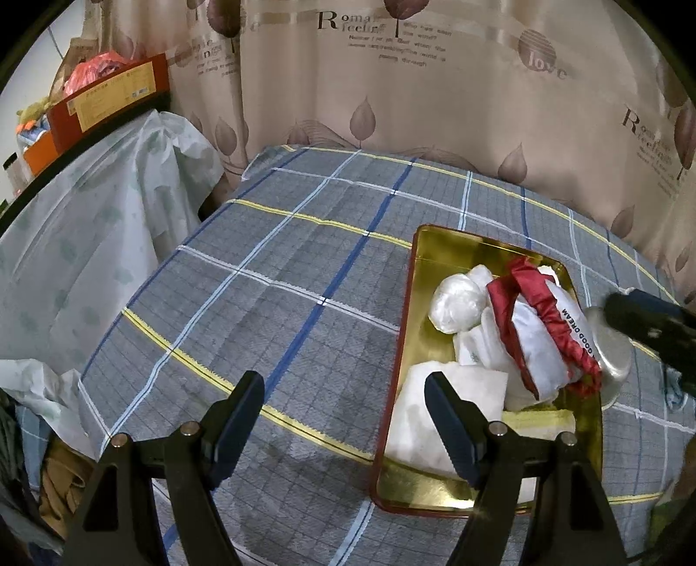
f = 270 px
<question>Is the red-and-white pouch at <543, 335> farther from the camera than point <195, 369>?
[a] Yes
[b] No</question>
<answer>b</answer>
<question>Is the gold tray at <440, 243> farther from the camera than the curtain at <391, 87>?
[a] Yes
[b] No</question>
<answer>b</answer>
<question>Is point <348, 124> farther from the camera than point <418, 186>?
[a] No
[b] Yes</question>
<answer>b</answer>
<question>Is point <452, 161> farther from the camera than point <446, 336>?
[a] Yes
[b] No</question>
<answer>a</answer>
<question>Does point <331, 92> lie beyond 20 cm of the camera?
[a] No
[b] Yes</question>
<answer>b</answer>
<question>From the viewpoint of this shot, is point <484, 197> under 20 cm away?
[a] No
[b] Yes</question>
<answer>a</answer>
<question>So how far is the red-and-white pouch at <543, 335> from the curtain at <391, 87>?
[a] 6 cm
[b] 23 cm
[c] 12 cm
[d] 44 cm</question>
<answer>d</answer>
<question>Distance, point <195, 369> to the gold tray at <440, 243>?
[a] 44 cm
[b] 26 cm</question>
<answer>b</answer>
